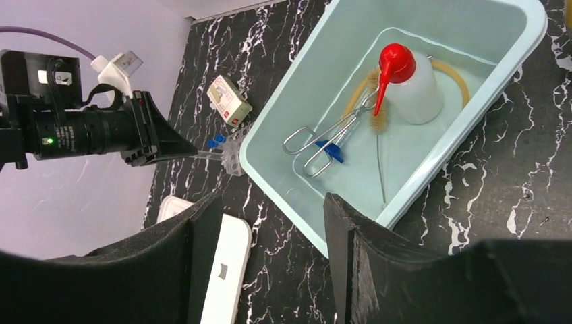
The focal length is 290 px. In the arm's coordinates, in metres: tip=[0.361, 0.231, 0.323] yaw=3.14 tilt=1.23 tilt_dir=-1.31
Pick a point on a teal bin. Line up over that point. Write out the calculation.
Teal bin: pixel (479, 35)
Going straight down, the gripper lands at: (415, 227)
Gap right in the picture ≈ 0.111 m
Gap up in the picture ≈ 0.189 m
Picture right, in the arm's axes = (cos(yaw), sin(yaw)) = (cos(3.14), sin(3.14)) = (-1.000, 0.002)
Picture up, in the arm's axes = (-sin(yaw), cos(yaw)) = (-0.002, -1.000)
Move = gap right × picture right + gap up × picture up = 0.111 × (-1.000, 0.002) + 0.189 × (-0.002, -1.000) = (-0.111, -0.189) m
New position = tip + move = (0.361, 0.231) + (-0.111, -0.189) = (0.250, 0.042) m
Distance to move = √((-0.111)² + (-0.189)²) = 0.219 m
Lined up before moving (within 0.02 m)? 0.219 ≥ 0.02, so no
